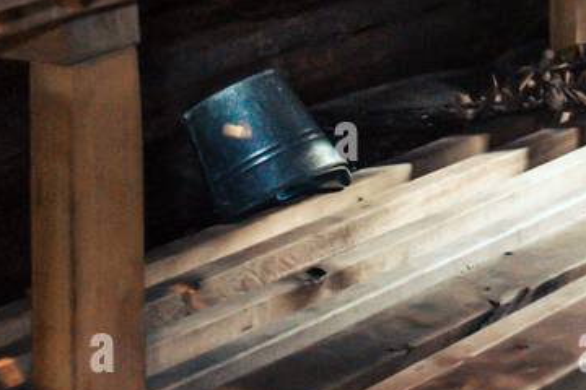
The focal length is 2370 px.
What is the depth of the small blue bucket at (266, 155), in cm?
452.3
